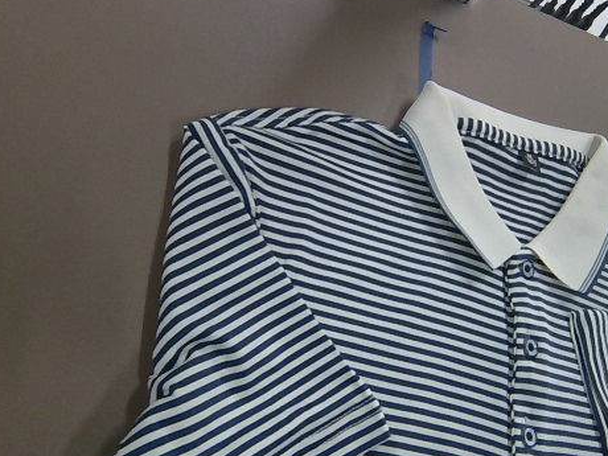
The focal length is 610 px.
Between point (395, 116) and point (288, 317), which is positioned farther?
point (395, 116)

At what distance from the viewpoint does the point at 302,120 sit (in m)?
0.34

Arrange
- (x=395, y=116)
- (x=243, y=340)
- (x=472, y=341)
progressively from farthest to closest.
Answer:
(x=395, y=116) → (x=472, y=341) → (x=243, y=340)

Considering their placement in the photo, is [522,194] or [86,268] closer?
[86,268]

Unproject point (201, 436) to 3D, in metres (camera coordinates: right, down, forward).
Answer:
(-0.043, 0.088, 0.258)

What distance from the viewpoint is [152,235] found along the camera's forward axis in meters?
0.29

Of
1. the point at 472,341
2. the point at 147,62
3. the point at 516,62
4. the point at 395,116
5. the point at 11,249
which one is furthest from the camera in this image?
the point at 516,62

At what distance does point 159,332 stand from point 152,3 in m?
0.17

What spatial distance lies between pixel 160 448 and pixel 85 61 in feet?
0.61

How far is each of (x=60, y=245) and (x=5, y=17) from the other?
0.11m

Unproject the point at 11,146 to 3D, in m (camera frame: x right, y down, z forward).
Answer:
(-0.129, -0.036, 0.272)

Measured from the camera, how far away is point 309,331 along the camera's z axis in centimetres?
29.6

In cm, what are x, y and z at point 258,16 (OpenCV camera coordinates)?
(-2.6, -12.1, 35.5)

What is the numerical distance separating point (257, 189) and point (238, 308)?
0.207ft

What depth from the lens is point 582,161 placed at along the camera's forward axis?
16.73 inches

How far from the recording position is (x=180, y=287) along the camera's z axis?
0.28m

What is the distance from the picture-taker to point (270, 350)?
28.6cm

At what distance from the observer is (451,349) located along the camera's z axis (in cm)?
33.3

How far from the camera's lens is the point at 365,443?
29.1 cm

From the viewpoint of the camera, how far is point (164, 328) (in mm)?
269

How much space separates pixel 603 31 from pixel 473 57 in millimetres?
230

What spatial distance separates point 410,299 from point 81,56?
0.683 ft
